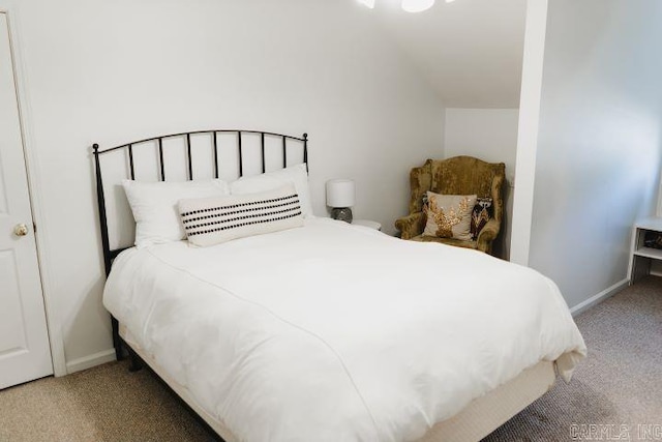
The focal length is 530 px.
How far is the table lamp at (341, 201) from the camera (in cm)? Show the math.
Endpoints: (339, 179), (339, 220)
True size ≈ 29.8 cm
Apparent size = 220 - 179 = 41 px
Depth = focal length · true size / apparent size = 530 · 29.8 / 41 = 385.2 cm
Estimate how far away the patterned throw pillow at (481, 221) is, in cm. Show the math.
Endpoints: (478, 197), (475, 239)
True size ≈ 32.2 cm
Apparent size = √((478 - 475)² + (239 - 197)²) = 42 px
Depth = focal length · true size / apparent size = 530 · 32.2 / 42 = 406.3 cm
